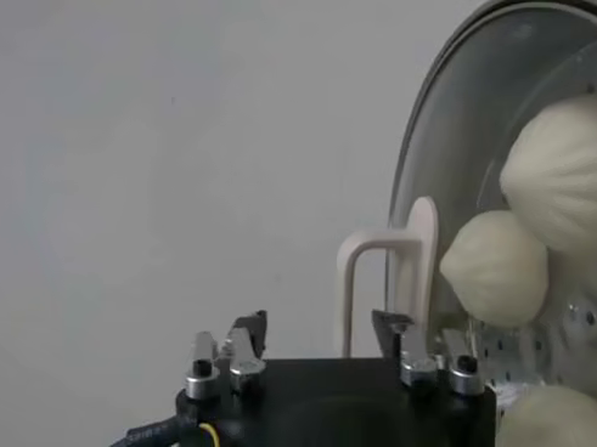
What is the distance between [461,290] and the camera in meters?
0.267

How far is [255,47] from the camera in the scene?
1.598ft

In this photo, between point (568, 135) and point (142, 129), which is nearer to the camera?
point (568, 135)

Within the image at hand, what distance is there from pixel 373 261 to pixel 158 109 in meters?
0.338

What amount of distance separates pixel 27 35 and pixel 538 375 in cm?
61.7

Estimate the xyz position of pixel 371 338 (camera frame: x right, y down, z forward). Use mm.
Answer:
(101, 159, 552)

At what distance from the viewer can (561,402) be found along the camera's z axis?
19.6cm

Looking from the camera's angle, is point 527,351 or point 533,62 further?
point 527,351

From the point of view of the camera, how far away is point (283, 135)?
506 millimetres

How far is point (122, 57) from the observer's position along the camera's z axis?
0.484 metres

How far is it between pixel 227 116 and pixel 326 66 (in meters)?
0.137

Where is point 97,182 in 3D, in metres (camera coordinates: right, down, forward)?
(-0.256, -0.052, 0.509)

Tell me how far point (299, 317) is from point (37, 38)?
0.475 m

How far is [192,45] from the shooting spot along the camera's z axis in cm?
48.4

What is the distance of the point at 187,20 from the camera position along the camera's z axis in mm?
479

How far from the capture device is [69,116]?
49.4 cm

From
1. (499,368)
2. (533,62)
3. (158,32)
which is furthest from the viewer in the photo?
(158,32)

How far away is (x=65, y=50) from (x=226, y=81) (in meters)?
0.196

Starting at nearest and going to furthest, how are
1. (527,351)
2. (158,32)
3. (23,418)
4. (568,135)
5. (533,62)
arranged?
(568,135) → (533,62) → (527,351) → (158,32) → (23,418)

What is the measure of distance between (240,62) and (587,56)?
375mm

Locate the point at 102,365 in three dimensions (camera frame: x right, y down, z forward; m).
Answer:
(-0.272, 0.197, 0.552)

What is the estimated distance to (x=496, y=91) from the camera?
0.834ft

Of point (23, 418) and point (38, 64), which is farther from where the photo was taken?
point (23, 418)
